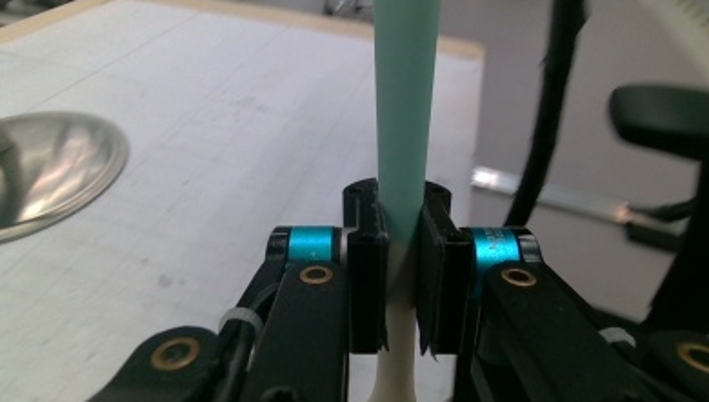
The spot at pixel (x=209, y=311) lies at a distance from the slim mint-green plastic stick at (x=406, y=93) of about 18 cm.
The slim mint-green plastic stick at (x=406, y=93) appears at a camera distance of 8 cm.
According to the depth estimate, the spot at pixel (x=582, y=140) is 160 cm from the camera.
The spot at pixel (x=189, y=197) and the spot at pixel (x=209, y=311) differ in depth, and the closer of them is the spot at pixel (x=209, y=311).
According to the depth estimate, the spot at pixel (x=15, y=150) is 27 cm from the camera.
